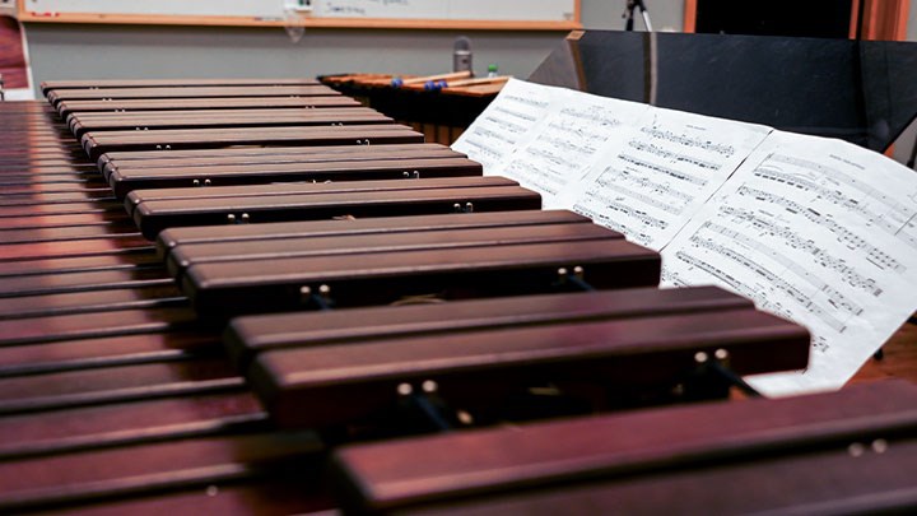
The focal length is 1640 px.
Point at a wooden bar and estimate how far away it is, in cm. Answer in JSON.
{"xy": [515, 363], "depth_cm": 116.0}
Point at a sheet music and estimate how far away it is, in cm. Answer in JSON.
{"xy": [662, 172], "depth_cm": 182.7}
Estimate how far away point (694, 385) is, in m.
1.233
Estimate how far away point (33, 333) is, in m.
1.397
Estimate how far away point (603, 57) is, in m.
2.342
